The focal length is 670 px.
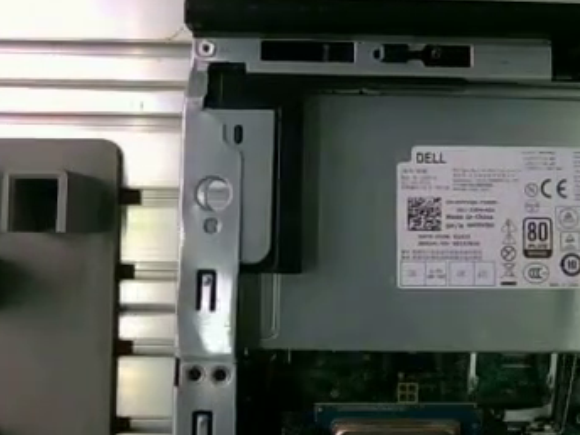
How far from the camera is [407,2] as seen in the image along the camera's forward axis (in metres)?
0.19

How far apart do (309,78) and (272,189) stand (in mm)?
34

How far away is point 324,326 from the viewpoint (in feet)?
0.65

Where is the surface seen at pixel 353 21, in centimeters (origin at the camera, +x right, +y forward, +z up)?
(1.8, 18.8, 5.6)

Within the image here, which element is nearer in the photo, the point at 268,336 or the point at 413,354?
the point at 268,336

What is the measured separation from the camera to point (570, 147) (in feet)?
0.63

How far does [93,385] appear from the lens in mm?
359

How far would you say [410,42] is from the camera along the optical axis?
18.8 centimetres

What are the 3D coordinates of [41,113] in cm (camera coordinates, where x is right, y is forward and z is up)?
(-13.3, 37.0, 5.6)

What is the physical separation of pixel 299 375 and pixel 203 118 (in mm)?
181

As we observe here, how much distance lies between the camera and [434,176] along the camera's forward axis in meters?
0.20

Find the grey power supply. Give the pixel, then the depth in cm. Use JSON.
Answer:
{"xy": [494, 221], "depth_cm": 19.5}

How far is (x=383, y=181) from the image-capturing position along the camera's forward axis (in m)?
0.20

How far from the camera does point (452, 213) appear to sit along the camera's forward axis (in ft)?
0.64

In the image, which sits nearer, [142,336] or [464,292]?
[464,292]

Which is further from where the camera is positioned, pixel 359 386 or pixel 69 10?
pixel 69 10

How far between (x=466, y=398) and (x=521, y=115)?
7.30 inches

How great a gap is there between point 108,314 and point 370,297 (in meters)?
0.20
